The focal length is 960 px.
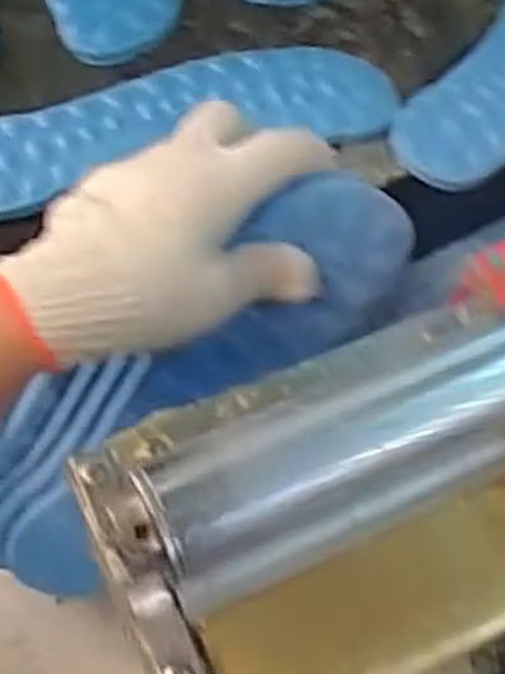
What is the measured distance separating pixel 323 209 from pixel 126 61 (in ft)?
0.67

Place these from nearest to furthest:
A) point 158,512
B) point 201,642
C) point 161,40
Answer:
point 158,512
point 201,642
point 161,40

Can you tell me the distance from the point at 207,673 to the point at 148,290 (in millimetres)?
144

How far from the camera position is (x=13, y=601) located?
0.52 metres

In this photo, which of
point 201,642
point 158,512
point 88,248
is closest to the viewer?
point 158,512

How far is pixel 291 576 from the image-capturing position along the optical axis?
322 mm

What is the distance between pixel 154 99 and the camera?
1.814ft

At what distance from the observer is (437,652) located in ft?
1.04

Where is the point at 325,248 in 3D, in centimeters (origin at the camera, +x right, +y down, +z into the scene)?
(3.3, -4.0, 43.7)

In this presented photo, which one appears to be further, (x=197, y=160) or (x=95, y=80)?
(x=95, y=80)

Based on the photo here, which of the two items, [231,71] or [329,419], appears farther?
[231,71]

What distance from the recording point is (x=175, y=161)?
1.333 feet

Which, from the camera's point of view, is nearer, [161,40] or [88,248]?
[88,248]

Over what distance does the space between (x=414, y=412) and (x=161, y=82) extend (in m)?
0.32

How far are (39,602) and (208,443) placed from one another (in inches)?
10.79

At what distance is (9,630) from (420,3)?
0.45 metres

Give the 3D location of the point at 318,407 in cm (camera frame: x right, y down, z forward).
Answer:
(2.1, 2.2, 30.1)

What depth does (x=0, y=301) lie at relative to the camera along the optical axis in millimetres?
370

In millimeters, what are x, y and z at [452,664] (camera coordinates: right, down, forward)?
(107, 174, 502)

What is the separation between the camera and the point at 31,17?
59.5 centimetres

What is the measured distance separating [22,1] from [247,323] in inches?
11.61

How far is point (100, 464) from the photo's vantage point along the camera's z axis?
0.34 metres

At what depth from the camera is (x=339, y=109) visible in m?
0.55
